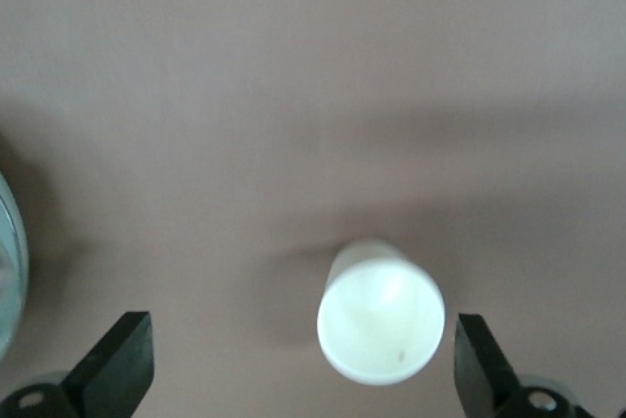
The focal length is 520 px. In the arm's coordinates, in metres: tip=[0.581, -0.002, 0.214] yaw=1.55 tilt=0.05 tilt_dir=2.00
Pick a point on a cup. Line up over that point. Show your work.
Cup: at (379, 316)
Going straight down, the gripper lands at: (307, 211)
Offset right in the picture ≈ 0.043 m
Offset up in the picture ≈ -0.052 m
Picture right, in the arm's axes = (cos(yaw), sin(yaw)) = (cos(1.55), sin(1.55)) = (0.021, 1.000)
Picture up, in the arm's axes = (-sin(yaw), cos(yaw)) = (-1.000, 0.021)
Move = offset right * picture right + offset up * picture up = 0.043 * (0.021, 1.000) + (-0.052) * (-1.000, 0.021) = (0.053, 0.042) m
Goal = tip + move = (0.581, -0.002) + (0.053, 0.042) = (0.634, 0.040) m
Length of the move = sqrt(0.053^2 + 0.042^2) = 0.068 m
Lined up before moving (within 0.02 m)? 0.068 >= 0.02, so no
